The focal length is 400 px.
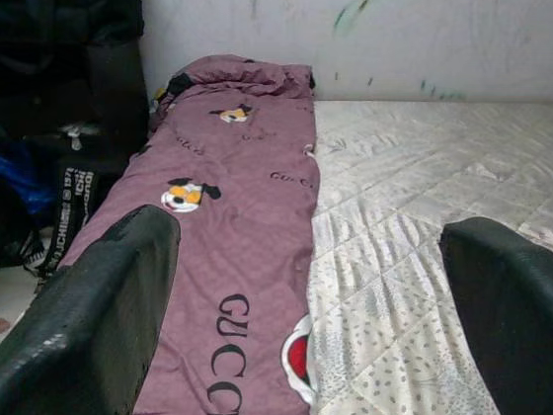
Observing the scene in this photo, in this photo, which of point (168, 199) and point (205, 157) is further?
point (205, 157)

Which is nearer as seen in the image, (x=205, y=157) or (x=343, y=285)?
(x=343, y=285)

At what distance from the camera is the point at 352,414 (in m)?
0.454

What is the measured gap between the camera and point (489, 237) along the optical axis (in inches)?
3.34

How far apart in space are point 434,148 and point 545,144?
0.321 metres

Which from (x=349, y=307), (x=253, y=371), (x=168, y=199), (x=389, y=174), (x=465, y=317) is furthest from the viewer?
(x=389, y=174)

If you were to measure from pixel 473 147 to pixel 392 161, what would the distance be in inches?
10.00

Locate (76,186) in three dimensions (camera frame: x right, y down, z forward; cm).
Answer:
(-56.9, -6.0, 114.7)

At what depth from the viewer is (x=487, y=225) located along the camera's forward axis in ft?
0.303

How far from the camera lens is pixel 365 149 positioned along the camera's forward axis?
106.6cm

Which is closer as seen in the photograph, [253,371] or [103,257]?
[103,257]

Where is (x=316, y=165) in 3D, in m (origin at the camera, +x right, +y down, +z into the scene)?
(0.094, -0.099, 0.949)

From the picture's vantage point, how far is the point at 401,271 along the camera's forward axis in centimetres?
65.8

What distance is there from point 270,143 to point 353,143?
23.9cm

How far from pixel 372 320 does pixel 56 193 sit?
1010 millimetres

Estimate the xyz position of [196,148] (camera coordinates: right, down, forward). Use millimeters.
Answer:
(-200, -146, 1004)

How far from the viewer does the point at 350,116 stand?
4.244 ft

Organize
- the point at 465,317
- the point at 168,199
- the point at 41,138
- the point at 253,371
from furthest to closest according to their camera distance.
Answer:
the point at 41,138 > the point at 168,199 > the point at 253,371 > the point at 465,317

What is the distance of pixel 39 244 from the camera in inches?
52.39

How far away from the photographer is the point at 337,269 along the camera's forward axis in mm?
662

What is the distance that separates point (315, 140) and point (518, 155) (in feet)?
1.725

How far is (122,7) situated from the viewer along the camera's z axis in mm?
1022

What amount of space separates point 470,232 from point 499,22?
5.018 feet
